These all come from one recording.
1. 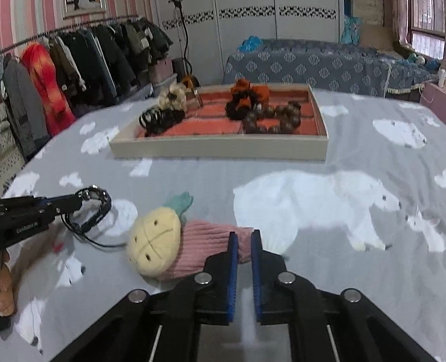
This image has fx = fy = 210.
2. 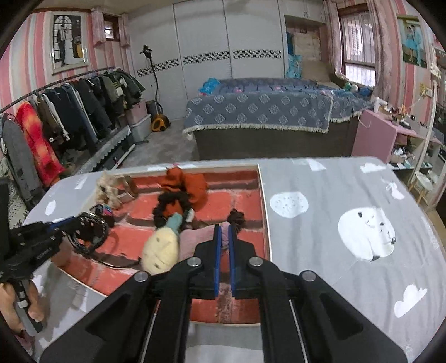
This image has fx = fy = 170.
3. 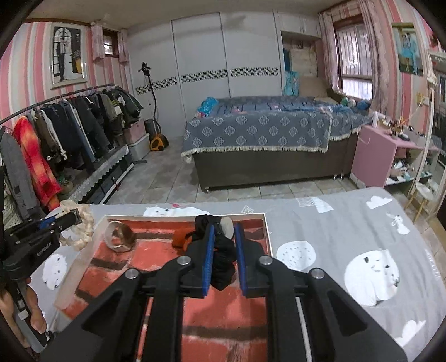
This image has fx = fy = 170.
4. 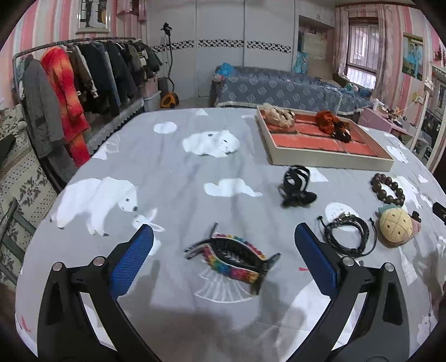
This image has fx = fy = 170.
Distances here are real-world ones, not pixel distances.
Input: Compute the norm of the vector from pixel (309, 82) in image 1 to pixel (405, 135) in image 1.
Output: Approximately 133.4 centimetres.
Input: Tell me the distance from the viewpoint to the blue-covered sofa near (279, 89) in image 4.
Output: 141.3 centimetres from the camera.
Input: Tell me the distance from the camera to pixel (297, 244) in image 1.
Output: It's roughly 16.9 centimetres from the lens.
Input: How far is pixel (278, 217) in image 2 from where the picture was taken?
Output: Roughly 23.1 centimetres from the viewpoint.
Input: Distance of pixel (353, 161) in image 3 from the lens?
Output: I'd say 144.7 centimetres.
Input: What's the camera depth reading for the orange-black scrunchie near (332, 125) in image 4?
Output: I'd estimate 39.1 centimetres.
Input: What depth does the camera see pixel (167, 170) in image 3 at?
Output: That's 222.7 centimetres.
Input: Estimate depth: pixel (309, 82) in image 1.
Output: 137.7 centimetres from the camera.
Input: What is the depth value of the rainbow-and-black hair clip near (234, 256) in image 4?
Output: The rainbow-and-black hair clip near (234, 256) in image 4 sits about 15.3 centimetres away.
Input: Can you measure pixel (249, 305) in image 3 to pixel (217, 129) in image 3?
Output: About 129.3 centimetres.
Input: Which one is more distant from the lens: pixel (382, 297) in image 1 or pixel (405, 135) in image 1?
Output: Farther: pixel (405, 135) in image 1
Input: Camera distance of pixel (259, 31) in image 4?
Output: That's 239.8 centimetres.
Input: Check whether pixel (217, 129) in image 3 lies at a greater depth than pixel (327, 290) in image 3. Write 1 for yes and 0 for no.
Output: 1
